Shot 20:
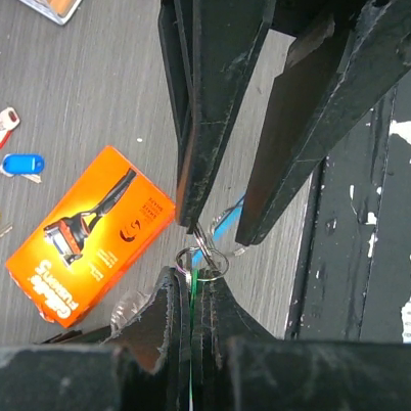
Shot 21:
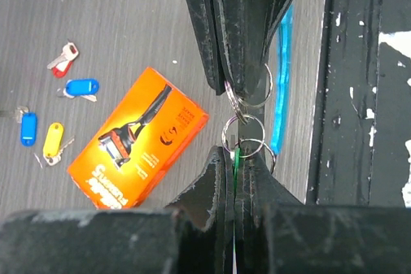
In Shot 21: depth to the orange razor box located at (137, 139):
40.3 centimeters
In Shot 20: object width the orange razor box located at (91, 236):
10.3 centimeters
